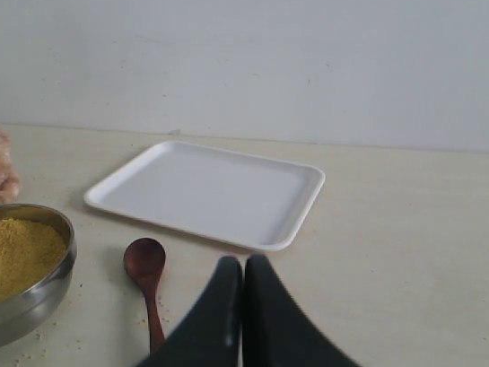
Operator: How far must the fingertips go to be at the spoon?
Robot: Approximately 32.2 cm.
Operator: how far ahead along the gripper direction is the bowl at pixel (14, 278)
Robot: Approximately 20.1 cm.
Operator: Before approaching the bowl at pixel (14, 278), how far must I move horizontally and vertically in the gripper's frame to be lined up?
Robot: Left by 18.0 cm / down by 13.2 cm.
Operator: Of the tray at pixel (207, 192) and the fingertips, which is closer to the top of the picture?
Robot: The tray at pixel (207, 192).
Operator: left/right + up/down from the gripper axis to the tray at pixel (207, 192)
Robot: Left by 4.3 cm / down by 14.8 cm.
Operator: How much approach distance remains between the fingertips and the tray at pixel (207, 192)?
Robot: Approximately 40.5 cm.
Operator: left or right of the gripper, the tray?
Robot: Left.
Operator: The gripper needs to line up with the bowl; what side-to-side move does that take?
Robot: Left by 18.0 cm.
